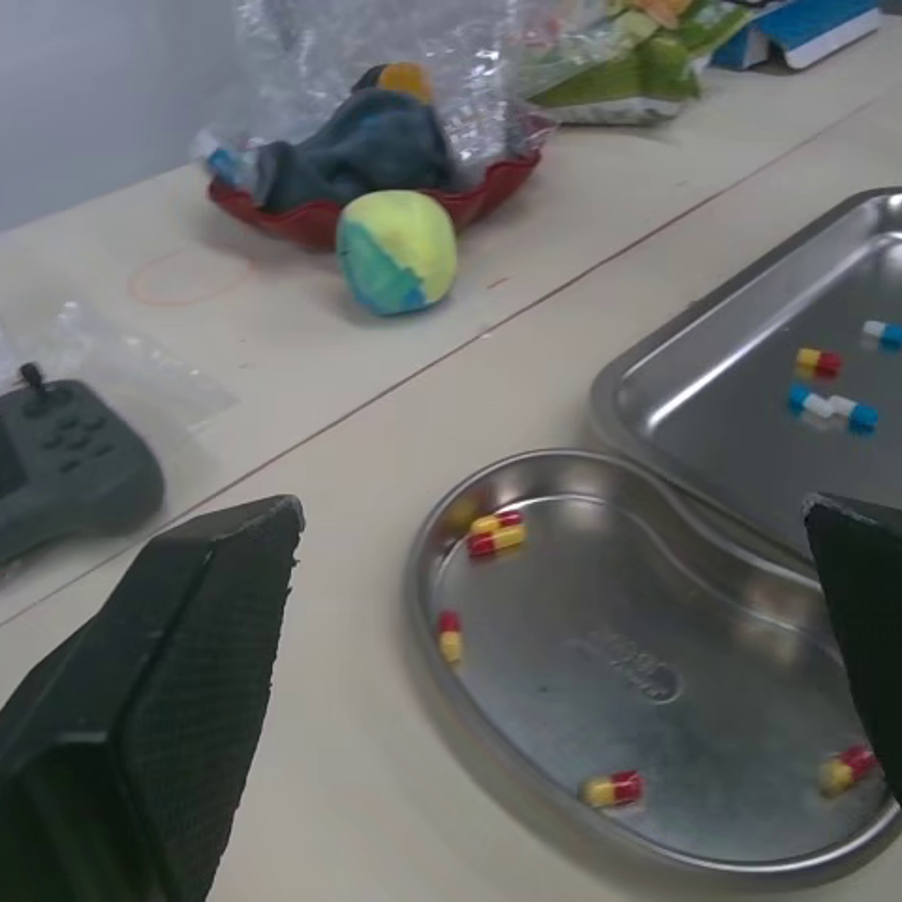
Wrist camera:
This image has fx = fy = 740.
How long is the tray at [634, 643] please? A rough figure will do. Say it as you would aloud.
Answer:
Seventeen centimetres
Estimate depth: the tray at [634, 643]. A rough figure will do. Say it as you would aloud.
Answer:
Twenty-five centimetres
